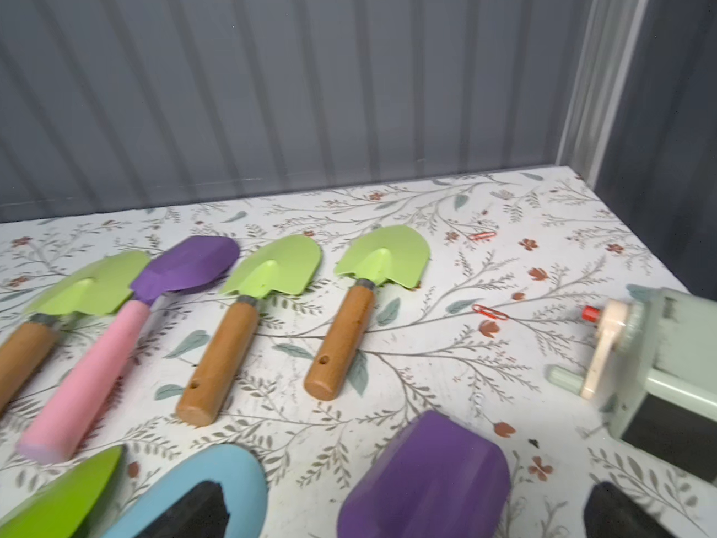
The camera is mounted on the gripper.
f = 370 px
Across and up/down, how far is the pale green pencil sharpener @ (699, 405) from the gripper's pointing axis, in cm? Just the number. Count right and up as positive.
12.9, -2.9
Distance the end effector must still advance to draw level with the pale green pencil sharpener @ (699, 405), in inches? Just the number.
2.6
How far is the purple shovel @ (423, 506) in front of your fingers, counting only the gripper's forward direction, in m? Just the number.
0.048
